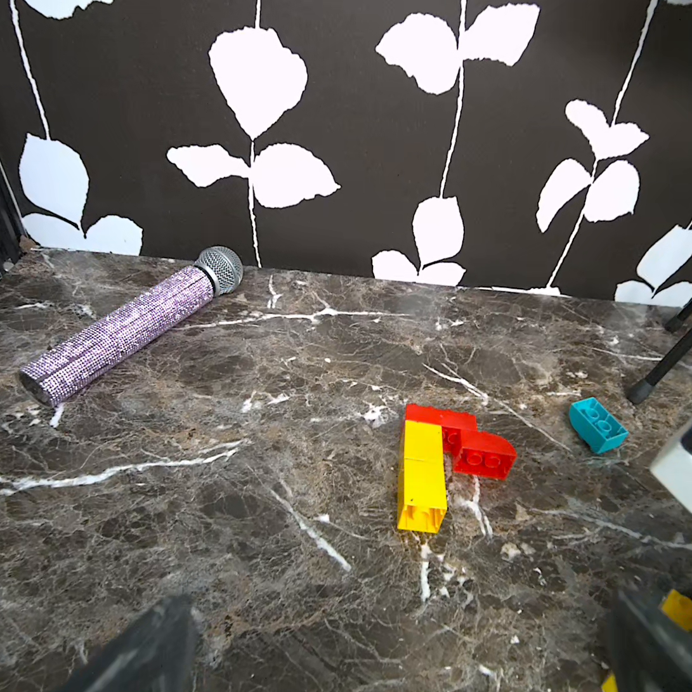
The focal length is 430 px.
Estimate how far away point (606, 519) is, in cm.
36.2
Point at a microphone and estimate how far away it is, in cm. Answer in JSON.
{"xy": [97, 347], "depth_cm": 36.2}
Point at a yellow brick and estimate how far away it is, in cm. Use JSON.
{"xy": [423, 477], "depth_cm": 32.2}
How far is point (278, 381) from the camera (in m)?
0.414
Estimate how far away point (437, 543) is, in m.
0.320
